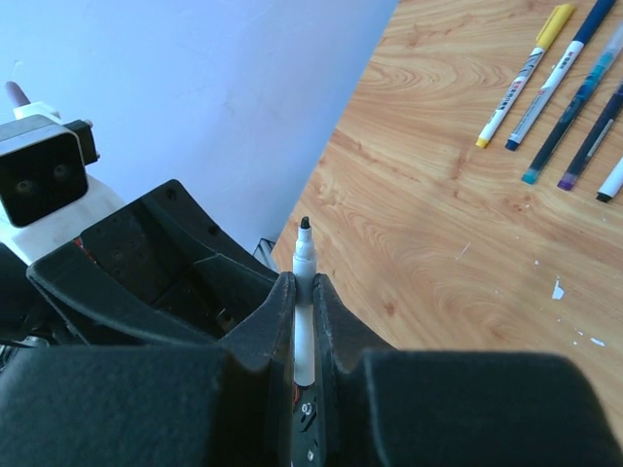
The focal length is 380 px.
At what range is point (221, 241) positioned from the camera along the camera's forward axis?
20.4 cm

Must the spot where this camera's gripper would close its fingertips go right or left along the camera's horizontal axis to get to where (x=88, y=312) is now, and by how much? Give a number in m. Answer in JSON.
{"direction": "left", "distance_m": 0.088}

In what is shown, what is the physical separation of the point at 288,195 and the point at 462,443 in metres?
0.749

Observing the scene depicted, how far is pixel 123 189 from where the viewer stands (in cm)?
66.4

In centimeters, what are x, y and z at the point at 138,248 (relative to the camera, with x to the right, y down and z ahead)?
(-9.0, 0.9, 19.9)

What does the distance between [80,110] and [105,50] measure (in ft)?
0.336

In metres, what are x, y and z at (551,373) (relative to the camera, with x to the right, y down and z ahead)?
(0.021, 0.012, 0.033)

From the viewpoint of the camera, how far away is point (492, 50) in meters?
0.410

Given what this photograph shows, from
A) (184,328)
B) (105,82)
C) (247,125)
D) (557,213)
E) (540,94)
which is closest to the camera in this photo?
(184,328)

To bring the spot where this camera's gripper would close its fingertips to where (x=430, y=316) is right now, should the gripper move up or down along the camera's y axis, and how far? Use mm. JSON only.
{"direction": "down", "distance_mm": 64}

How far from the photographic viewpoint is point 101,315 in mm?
160

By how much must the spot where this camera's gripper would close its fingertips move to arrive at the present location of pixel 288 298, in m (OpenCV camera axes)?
(0.000, 0.001, -0.035)

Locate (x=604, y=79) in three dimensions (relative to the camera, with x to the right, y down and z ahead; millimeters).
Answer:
(234, -120, 297)

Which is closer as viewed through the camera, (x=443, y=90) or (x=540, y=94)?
(x=540, y=94)

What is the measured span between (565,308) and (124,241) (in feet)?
0.961

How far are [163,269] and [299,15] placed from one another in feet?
1.918

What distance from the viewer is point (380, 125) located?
0.554 meters

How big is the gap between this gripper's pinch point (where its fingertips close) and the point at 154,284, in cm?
9.1

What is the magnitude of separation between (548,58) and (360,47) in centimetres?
40.7

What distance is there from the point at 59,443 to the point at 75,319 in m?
0.166

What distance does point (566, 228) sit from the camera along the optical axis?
0.285 meters

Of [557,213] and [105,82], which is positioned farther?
[105,82]

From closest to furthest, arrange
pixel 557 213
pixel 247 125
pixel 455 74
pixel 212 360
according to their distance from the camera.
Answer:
pixel 212 360, pixel 557 213, pixel 455 74, pixel 247 125

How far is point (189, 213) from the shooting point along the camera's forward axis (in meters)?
0.210

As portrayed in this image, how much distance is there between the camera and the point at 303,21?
64.5 cm

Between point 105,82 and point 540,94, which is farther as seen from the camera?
point 105,82

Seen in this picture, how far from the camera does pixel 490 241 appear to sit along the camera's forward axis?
0.338m
